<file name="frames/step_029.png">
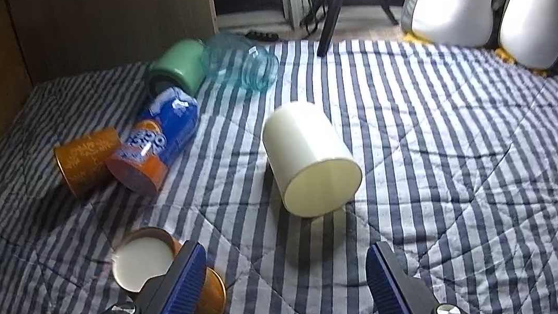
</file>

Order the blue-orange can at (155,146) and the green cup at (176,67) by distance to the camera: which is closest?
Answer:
the blue-orange can
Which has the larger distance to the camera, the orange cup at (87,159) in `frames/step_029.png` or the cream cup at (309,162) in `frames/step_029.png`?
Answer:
the orange cup
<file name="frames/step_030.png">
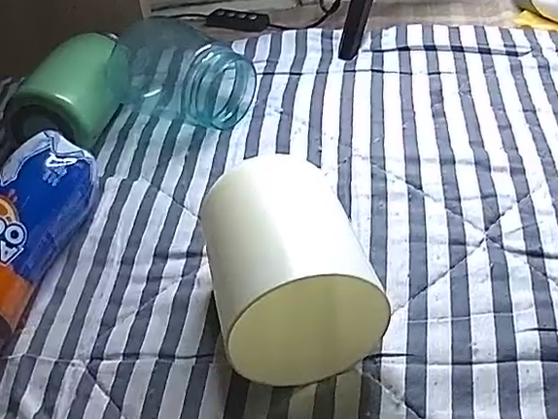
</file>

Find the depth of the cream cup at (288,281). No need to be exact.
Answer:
roughly 246 mm
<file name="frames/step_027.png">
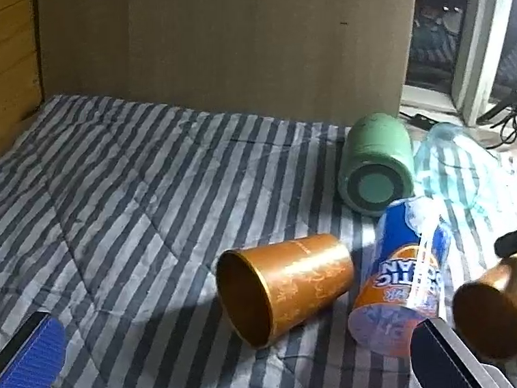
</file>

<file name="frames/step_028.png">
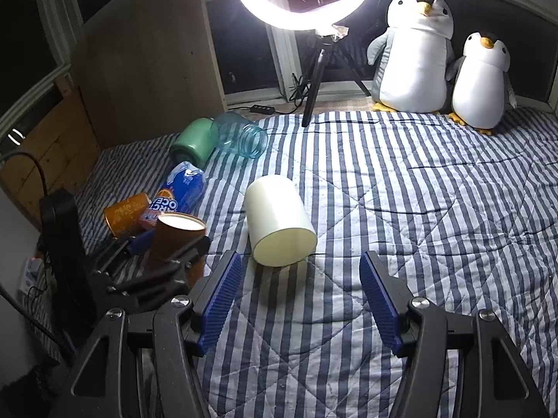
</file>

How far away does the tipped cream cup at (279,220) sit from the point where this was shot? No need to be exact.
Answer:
roughly 258 mm
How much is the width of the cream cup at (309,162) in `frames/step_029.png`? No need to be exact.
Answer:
roughly 71 mm
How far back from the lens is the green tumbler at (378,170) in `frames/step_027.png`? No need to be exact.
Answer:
roughly 397 mm
